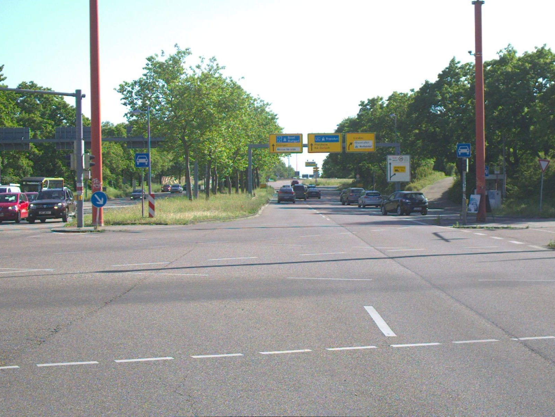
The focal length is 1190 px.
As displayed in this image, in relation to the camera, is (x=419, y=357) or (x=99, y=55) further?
(x=99, y=55)

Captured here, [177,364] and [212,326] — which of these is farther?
[212,326]

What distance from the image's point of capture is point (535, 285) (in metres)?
18.9

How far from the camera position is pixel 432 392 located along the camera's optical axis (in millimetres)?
9313

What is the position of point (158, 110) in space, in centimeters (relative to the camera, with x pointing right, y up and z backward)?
(-709, 578, -7059)

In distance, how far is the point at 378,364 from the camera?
35.4 feet

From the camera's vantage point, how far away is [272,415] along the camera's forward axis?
27.1 feet

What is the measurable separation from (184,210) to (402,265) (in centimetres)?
3257

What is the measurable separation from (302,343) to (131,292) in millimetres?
6187

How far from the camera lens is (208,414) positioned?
27.6 ft

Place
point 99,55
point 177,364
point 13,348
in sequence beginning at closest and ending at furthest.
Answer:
1. point 177,364
2. point 13,348
3. point 99,55

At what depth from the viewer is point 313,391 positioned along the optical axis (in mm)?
9350

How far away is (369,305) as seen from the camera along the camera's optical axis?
51.5 feet

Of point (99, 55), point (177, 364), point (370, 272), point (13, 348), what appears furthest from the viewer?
point (99, 55)

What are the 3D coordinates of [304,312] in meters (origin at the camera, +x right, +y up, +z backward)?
(0.34, -1.30, -15.04)

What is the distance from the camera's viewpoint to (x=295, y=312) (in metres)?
14.9

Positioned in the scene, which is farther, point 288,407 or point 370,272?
point 370,272

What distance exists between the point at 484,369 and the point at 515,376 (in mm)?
424

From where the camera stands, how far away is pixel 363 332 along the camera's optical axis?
12989 mm

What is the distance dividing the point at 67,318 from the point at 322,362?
4427 mm

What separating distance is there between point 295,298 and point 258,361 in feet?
18.9

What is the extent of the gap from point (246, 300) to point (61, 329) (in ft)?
12.7

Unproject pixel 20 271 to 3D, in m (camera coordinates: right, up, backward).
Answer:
(-4.72, -1.14, -21.77)
